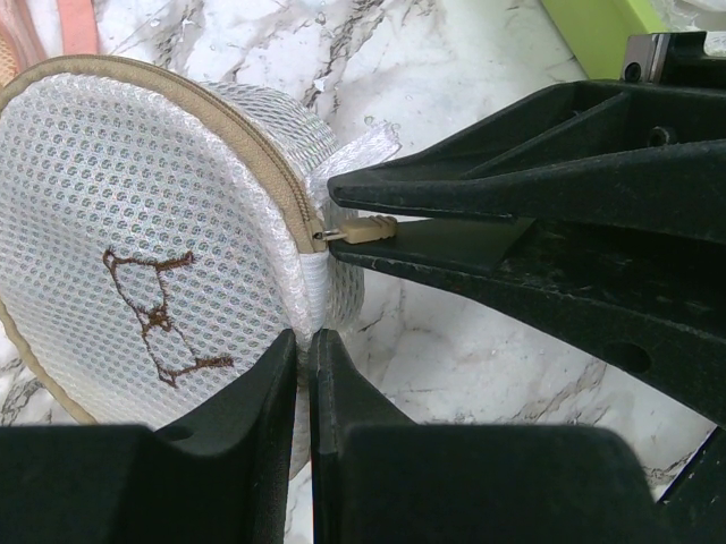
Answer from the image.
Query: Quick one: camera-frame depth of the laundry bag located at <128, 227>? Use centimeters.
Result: Close to 15.0 centimeters.
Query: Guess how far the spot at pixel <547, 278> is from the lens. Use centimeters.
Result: Roughly 11.6 centimeters.
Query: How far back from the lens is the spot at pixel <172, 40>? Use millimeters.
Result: Looks like 294 millimeters.
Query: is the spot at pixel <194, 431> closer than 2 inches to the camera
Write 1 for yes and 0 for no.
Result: 0
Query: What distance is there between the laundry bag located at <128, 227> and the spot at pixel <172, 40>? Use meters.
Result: I get 0.197 meters.
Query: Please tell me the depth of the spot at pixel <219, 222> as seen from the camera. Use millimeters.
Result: Estimated at 140 millimeters.
